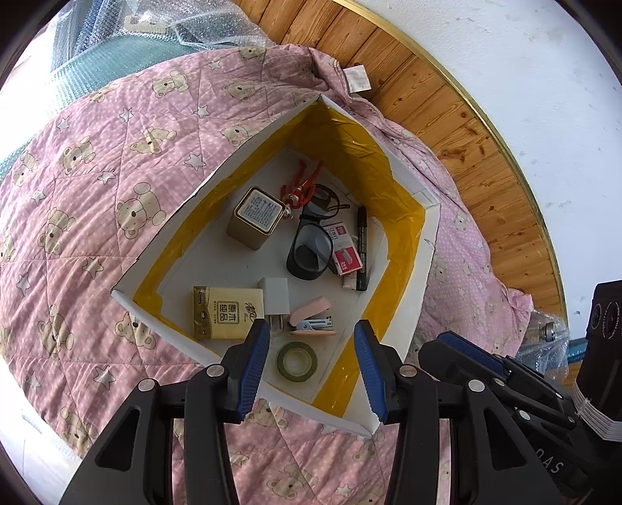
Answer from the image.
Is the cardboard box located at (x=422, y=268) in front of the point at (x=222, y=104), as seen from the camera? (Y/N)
Y

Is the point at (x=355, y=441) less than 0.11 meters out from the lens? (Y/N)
N

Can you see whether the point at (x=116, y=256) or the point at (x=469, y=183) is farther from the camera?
The point at (x=469, y=183)

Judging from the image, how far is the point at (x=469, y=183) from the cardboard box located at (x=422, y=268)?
0.394 meters

